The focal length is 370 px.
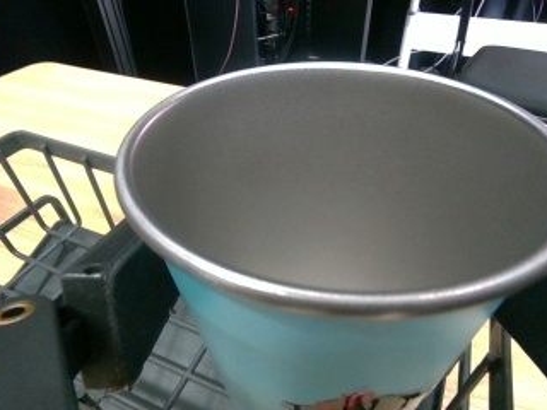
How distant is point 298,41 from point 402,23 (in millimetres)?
511

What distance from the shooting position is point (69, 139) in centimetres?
38.7

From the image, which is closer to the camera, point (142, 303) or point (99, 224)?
point (142, 303)

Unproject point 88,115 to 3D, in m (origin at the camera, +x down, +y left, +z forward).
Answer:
(-0.102, 0.209, 0.427)

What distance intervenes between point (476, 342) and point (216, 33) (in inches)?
58.35

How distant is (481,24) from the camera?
1415 mm

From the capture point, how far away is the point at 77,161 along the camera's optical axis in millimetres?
184

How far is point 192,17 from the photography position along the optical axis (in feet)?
4.72

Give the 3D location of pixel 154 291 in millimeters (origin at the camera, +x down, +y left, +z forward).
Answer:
(19, 25, 81)

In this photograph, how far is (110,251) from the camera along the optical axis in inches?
2.79

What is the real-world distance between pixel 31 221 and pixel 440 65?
193.5cm

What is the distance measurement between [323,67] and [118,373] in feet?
0.29

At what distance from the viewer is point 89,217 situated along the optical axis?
0.967 ft

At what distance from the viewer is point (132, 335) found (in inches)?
2.86

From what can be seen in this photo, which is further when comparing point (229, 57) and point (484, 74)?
point (229, 57)

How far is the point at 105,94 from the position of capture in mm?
465

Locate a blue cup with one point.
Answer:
(337, 340)
